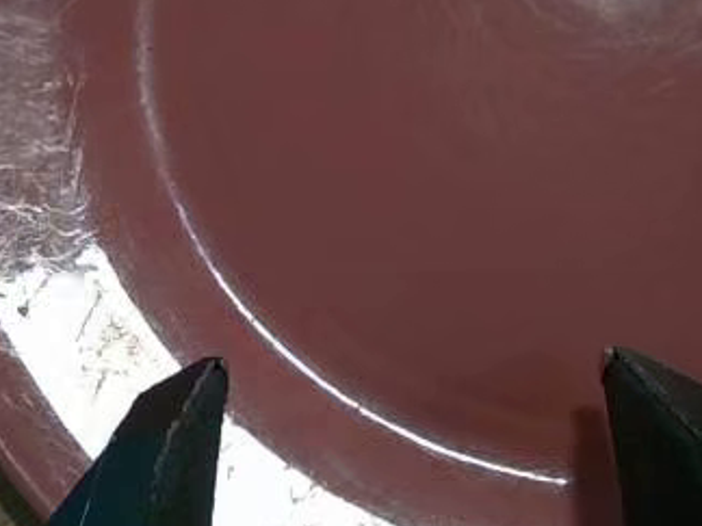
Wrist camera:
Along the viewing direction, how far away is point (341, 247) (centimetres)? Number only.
12.1
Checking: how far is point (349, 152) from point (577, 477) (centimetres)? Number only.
5.3
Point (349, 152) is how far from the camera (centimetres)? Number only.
12.2
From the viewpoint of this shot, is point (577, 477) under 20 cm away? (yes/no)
yes
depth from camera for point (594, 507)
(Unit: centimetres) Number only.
11.4
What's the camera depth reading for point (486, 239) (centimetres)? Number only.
11.9
